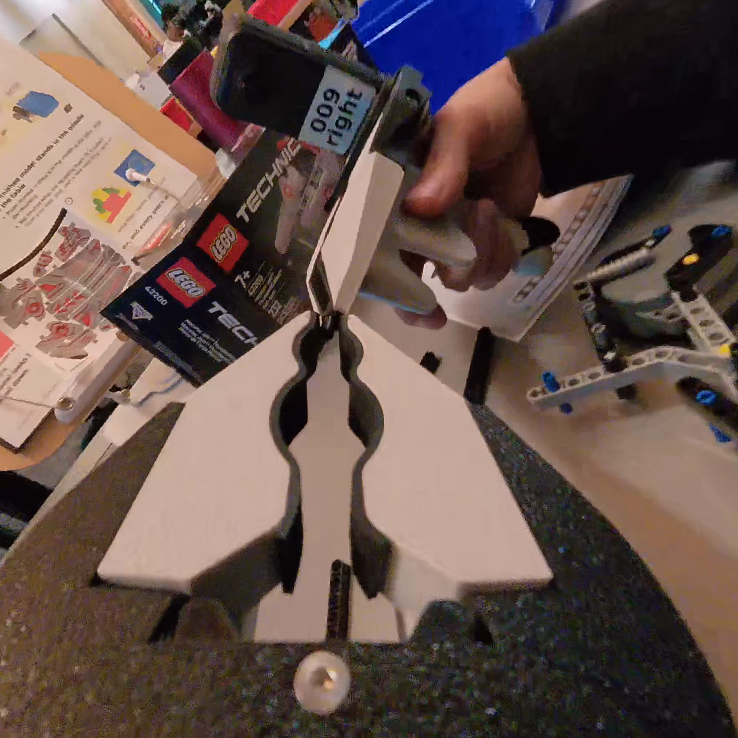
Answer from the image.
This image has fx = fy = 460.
What's the camera's distance to the table @ (666,501)? Roughly is fine. Write numbers in words. seven inches
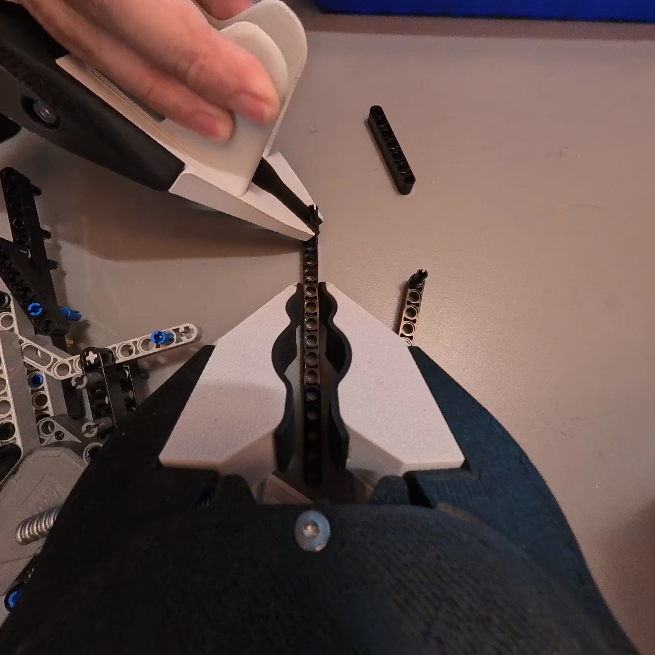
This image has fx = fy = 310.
What's the camera's distance to the black pin @ (313,216)? Roughly is fine. Write numbers in words. six inches
